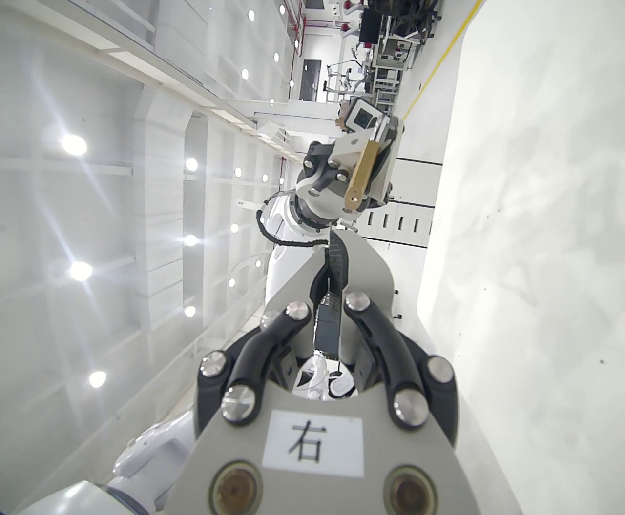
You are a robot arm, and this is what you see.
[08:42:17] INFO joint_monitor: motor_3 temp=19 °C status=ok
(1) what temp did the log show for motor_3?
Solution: 19 °C
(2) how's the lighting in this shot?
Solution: it's very bright, with lots of glaring round lights and some washed-out white areas.
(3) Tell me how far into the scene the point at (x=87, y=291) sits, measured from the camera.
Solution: The depth is 2.666 m.
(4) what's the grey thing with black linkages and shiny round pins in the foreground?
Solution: it's a robot gripper with two jaws.
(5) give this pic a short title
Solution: robot gripper in a bright white hall
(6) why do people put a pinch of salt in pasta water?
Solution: it seasons the pasta while it cooks so it doesn't taste bland.
